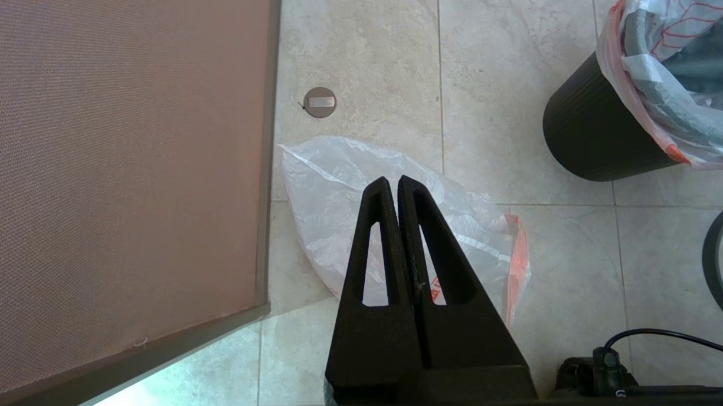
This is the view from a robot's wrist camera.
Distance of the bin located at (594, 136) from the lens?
around 23.0 in
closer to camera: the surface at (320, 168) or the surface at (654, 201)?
the surface at (320, 168)
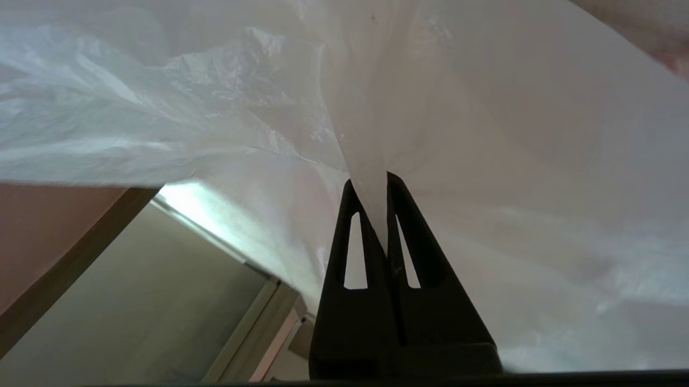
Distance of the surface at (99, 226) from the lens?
around 11.7 in
